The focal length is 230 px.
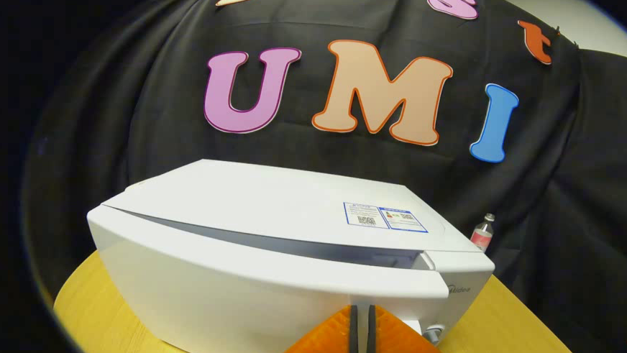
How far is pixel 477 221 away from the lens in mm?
581

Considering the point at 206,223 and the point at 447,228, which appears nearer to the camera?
the point at 206,223

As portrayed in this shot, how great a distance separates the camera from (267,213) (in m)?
0.204

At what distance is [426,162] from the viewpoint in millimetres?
587

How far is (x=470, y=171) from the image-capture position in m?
0.564

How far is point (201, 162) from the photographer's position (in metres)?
0.364

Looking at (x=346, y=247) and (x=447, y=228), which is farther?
(x=447, y=228)

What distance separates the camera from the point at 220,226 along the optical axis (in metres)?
0.169

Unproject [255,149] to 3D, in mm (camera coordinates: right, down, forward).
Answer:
(-172, -94, 663)

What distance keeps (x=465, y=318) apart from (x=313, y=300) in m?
0.419

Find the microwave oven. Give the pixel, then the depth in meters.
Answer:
(278, 235), 0.167 meters

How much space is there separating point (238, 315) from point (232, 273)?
4.7 cm

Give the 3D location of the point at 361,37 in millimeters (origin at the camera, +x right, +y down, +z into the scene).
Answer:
(101, -454, 528)

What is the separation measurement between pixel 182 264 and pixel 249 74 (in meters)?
0.652

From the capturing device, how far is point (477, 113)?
522 millimetres

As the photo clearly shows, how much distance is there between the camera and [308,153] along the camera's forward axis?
63.8cm

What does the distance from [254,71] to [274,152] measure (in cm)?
29.5

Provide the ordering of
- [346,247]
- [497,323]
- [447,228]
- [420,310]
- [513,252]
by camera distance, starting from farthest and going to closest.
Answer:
[513,252]
[497,323]
[447,228]
[346,247]
[420,310]
